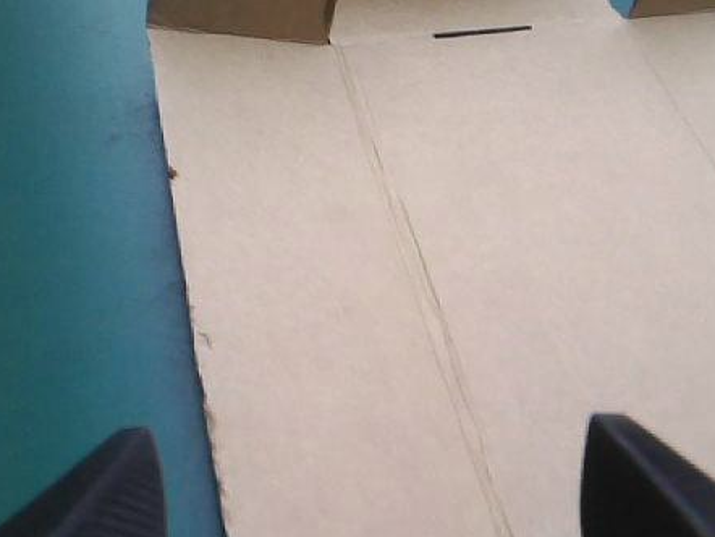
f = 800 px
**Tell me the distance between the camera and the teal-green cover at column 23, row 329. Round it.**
about 32cm

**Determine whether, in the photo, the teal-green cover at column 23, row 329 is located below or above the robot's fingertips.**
above

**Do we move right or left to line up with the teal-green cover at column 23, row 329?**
left

